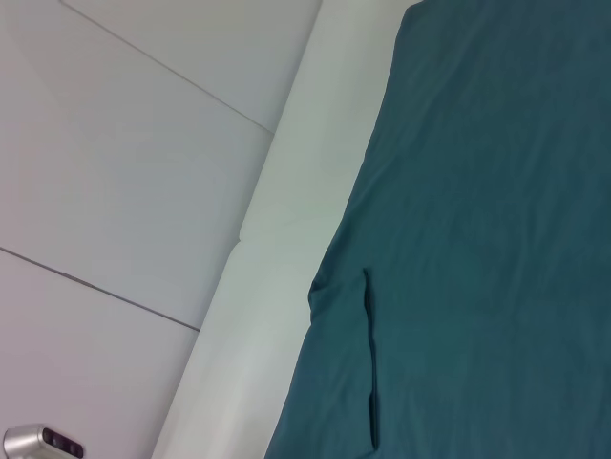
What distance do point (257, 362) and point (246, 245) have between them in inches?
10.23

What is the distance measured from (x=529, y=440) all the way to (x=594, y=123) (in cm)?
22.8

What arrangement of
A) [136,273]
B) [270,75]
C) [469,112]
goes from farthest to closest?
[270,75] > [136,273] > [469,112]

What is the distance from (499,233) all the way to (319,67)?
2.132 feet

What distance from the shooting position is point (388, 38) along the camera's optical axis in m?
0.822

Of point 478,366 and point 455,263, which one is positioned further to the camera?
point 455,263

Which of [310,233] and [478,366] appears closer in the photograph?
[478,366]

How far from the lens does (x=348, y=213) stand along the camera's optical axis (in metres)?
0.657

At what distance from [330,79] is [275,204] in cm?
22.7

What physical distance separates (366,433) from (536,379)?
16.3cm

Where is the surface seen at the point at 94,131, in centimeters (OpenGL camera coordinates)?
(-33.4, 15.4, -89.8)

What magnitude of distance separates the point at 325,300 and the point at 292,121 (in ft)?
1.574

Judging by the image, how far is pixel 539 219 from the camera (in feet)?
1.398

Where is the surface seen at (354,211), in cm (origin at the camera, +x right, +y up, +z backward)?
(4.9, 2.2, -65.4)

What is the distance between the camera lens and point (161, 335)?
914 millimetres

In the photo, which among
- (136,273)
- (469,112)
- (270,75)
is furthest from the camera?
(270,75)

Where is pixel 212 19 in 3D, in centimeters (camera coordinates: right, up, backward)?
(-17.5, 37.5, -103.2)

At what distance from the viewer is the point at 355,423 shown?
49.4 cm

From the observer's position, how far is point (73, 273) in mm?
855

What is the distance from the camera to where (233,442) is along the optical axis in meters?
0.670

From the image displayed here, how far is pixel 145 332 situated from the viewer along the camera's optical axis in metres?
0.901

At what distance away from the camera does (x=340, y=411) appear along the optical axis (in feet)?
1.694
